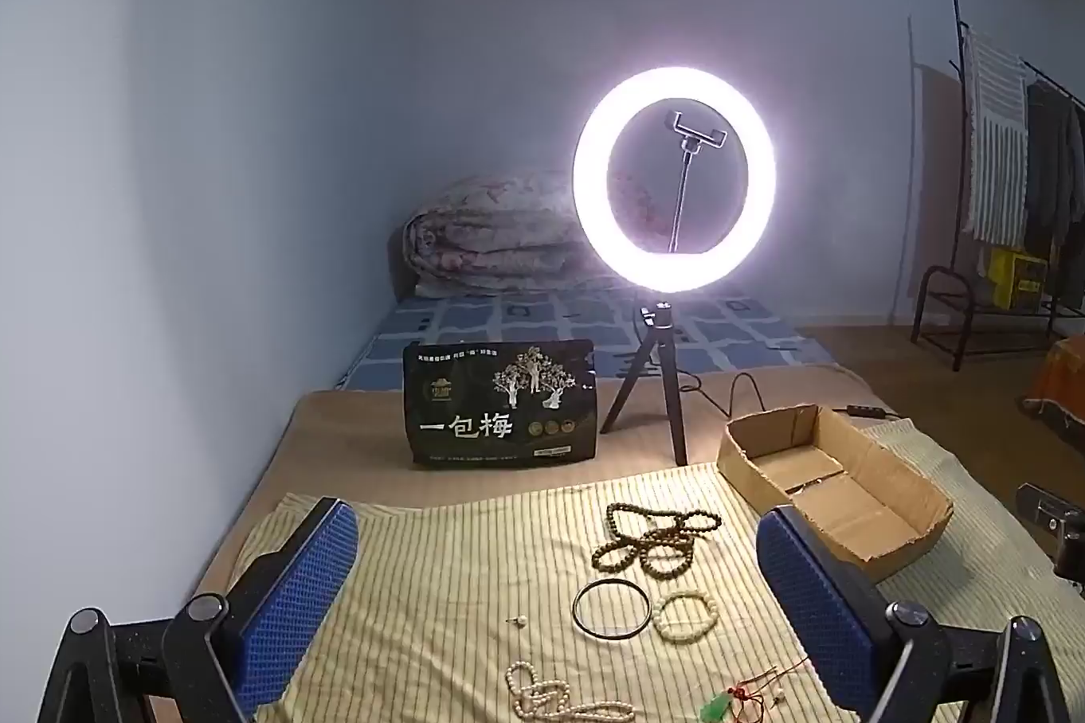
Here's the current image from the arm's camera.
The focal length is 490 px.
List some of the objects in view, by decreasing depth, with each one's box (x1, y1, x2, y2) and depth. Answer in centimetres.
- black snack bag: [403, 340, 597, 467]; 58.8 cm
- ring light: [573, 67, 776, 293]; 55.3 cm
- open cardboard box: [717, 404, 953, 582]; 45.8 cm

